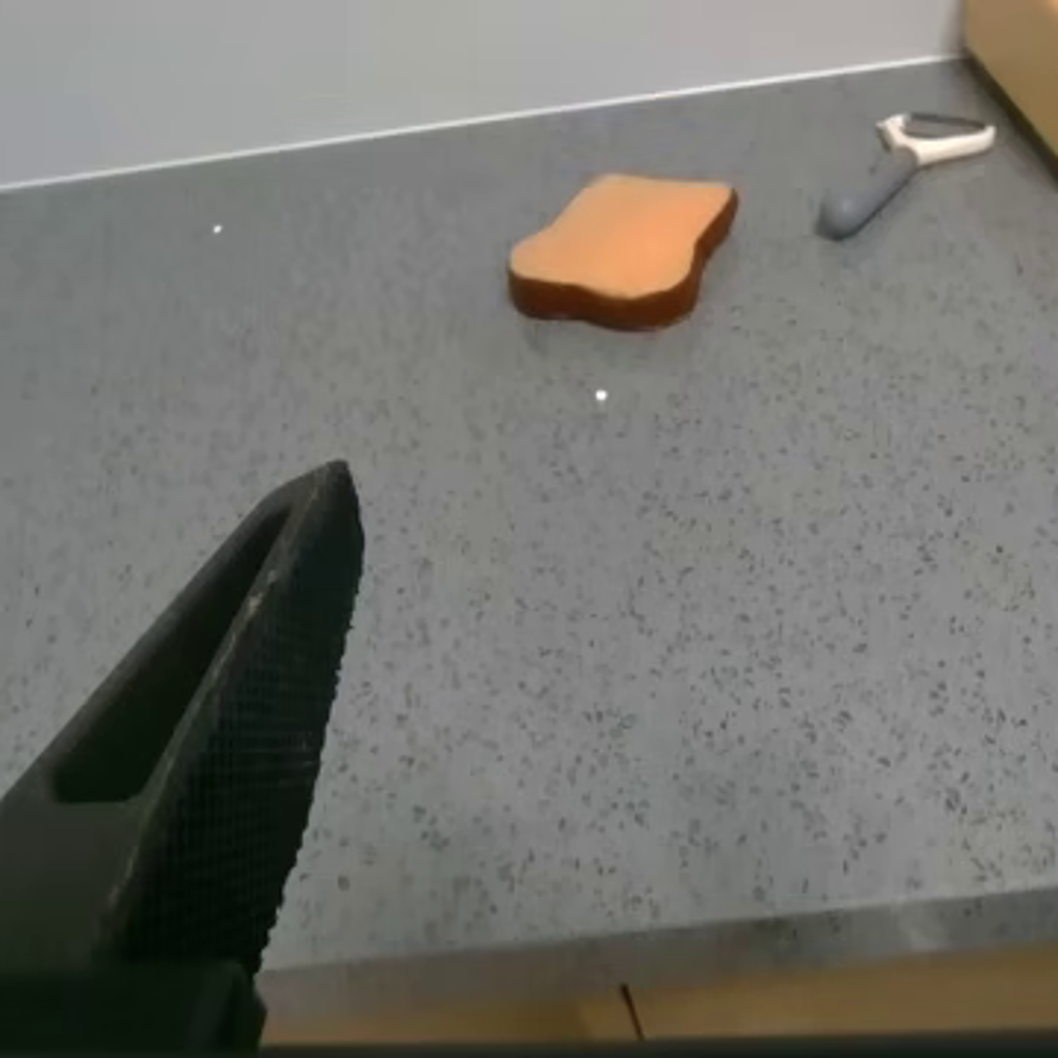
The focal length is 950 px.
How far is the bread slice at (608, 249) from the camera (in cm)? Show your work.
Real size ≈ 9.5 cm
Opposite edges: (520, 241), (708, 260)
Apparent size = √((708 - 520)² + (260 - 241)²) = 189 px
Distance = focal length · real size / apparent size = 950 · 9.5 / 189 = 47.8 cm
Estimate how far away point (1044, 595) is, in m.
0.32
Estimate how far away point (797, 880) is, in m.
0.26
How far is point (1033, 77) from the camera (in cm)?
52.6
